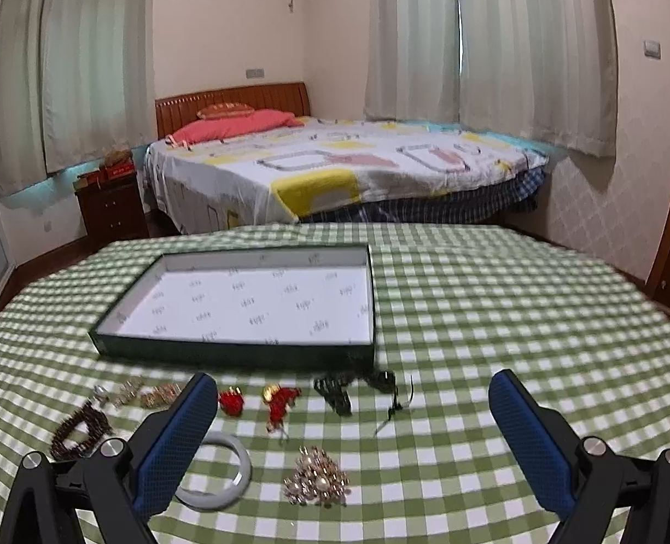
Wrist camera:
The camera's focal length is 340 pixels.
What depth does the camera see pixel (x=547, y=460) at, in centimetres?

6.3 cm or so.

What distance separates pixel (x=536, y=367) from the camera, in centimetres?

28.5 cm or so.

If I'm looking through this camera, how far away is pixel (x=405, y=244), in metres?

Pixel (x=405, y=244) sits about 0.603 m away.

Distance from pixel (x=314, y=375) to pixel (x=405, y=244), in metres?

About 0.365 m, straight-line.

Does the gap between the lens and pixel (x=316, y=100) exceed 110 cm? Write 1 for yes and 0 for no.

1

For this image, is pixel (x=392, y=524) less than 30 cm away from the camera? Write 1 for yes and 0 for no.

1

